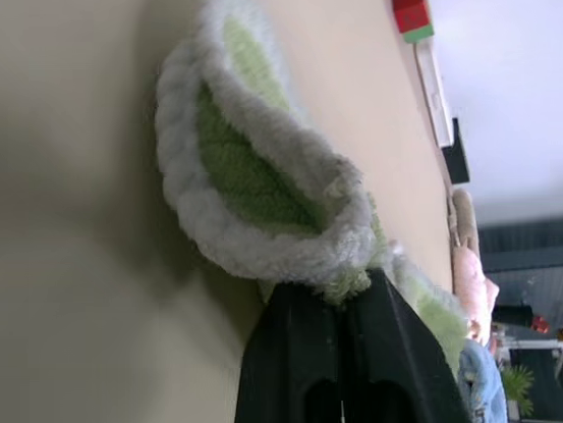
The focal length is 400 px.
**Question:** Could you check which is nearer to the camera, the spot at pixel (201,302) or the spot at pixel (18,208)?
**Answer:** spot at pixel (18,208)

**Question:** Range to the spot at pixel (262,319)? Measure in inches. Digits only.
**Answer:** 2.7

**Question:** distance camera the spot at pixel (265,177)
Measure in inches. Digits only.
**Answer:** 3.3

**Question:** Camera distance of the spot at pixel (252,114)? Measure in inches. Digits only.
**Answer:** 3.3

